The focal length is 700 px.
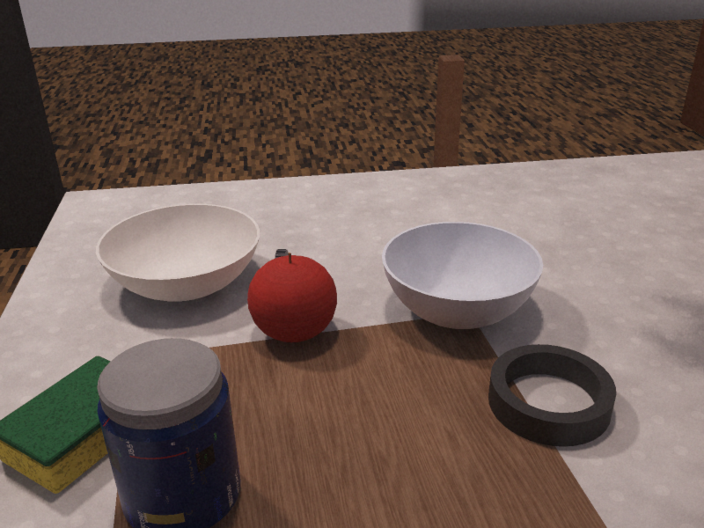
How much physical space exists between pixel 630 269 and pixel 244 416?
0.46 meters

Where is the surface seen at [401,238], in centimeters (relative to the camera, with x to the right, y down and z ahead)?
(5.1, -2.6, 72.0)

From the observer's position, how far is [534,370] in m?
0.61

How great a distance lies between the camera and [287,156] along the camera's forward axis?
9.030 feet

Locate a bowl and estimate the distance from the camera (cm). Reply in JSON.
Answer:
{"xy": [461, 273], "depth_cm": 74.1}

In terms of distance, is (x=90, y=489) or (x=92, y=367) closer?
(x=90, y=489)

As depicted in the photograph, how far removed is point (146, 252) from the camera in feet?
2.56

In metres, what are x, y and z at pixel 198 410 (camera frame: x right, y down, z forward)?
(-0.094, 0.090, 0.428)

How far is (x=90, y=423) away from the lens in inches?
20.44

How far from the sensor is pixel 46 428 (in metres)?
0.52

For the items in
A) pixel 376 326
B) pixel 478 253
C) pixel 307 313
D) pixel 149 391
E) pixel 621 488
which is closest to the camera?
pixel 149 391

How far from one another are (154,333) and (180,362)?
0.24 metres

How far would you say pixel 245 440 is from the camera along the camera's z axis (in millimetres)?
550

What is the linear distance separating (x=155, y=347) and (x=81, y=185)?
225.5cm

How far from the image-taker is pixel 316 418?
0.57 m

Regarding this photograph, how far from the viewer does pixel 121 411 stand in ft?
1.37

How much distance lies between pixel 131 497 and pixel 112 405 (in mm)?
73

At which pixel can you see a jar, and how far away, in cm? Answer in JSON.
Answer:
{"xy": [170, 434], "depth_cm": 42.2}

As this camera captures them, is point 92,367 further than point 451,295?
No
